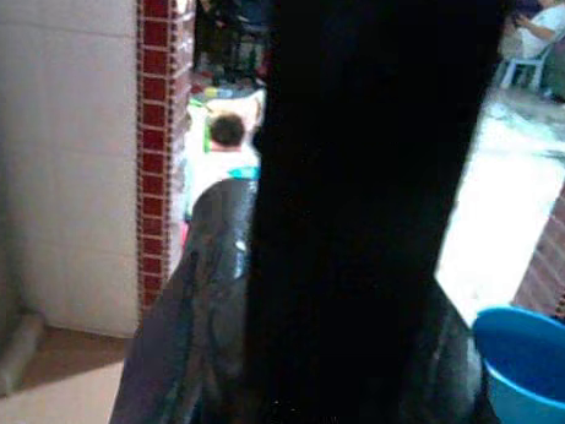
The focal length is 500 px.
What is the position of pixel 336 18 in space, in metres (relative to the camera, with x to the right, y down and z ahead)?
(0.005, -0.018, 0.046)

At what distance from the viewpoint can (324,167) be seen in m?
0.052

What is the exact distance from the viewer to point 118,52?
2.817ft

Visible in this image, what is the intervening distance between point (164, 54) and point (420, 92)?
0.874 m

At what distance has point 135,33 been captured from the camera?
84.3 cm

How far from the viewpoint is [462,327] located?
6.8 cm

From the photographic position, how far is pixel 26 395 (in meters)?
0.981

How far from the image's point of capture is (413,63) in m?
0.046

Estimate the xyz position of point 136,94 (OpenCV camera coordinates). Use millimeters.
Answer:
(-265, -213, 889)

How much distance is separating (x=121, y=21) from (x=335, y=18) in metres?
0.895

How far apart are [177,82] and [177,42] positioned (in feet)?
0.237

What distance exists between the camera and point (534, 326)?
1.037 m

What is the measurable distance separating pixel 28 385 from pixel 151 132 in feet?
1.914

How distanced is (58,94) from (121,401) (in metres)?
0.957

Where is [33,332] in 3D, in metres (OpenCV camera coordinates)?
(-0.552, 0.268, 1.077)

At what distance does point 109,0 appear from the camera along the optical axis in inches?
32.38

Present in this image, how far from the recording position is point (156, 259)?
1036 millimetres

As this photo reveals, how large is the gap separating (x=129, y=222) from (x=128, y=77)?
29.5 centimetres
